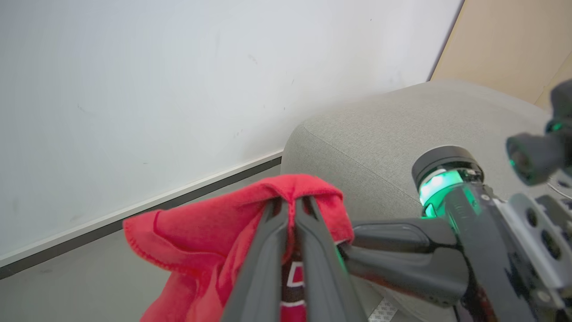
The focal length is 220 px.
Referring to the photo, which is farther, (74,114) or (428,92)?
(428,92)

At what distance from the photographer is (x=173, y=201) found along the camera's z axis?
70.4 cm

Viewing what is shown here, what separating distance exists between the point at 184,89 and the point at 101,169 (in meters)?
0.289

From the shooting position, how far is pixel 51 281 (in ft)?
1.652

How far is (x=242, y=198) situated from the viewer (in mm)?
95

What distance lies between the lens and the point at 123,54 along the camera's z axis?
1.451 feet

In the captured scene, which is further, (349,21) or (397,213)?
(349,21)

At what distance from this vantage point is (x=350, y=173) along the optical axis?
0.474 meters

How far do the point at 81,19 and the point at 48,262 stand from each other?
602mm

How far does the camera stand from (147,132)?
0.554m

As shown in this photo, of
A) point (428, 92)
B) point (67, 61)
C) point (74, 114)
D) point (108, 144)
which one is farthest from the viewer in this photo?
point (428, 92)

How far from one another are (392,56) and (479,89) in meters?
0.433

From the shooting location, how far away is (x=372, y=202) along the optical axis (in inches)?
17.29

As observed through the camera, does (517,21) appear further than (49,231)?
Yes

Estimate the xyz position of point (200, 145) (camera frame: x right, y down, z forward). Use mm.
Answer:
(-266, -79, 673)

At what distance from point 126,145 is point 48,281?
1.291 feet

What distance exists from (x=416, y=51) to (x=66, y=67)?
149.1 cm

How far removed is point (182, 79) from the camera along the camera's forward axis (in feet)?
1.780

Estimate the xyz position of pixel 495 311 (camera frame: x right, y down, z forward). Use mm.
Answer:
(81, 54, 78)

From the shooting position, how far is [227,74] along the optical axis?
0.608m

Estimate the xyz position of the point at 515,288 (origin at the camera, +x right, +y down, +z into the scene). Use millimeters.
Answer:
(90, 46, 79)

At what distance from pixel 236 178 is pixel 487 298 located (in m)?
0.799

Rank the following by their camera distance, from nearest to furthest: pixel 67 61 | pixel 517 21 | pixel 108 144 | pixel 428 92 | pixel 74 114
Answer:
pixel 67 61 → pixel 74 114 → pixel 108 144 → pixel 428 92 → pixel 517 21
